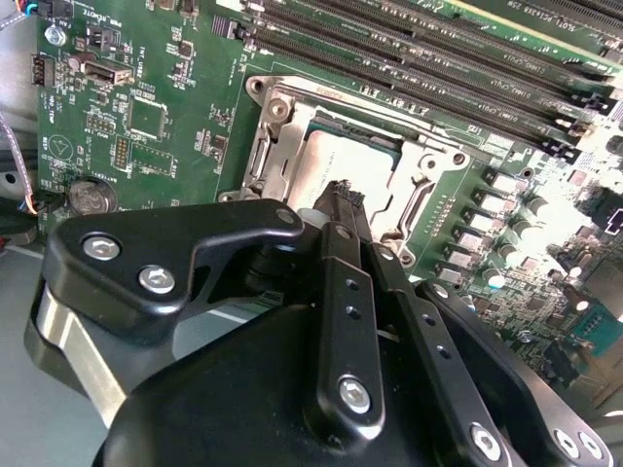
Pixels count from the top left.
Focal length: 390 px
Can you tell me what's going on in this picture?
A black robotic hand is reaching over a green computer circuit board, with its fingertips at a processor sitting in a metal-framed socket.

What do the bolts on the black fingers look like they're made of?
Shiny silver metal

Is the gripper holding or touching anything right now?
Its fingertips are at the processor in the socket and seem to be touching it, though the contact is partly hidden.

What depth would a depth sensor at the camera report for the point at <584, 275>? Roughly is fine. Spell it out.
nineteen centimetres

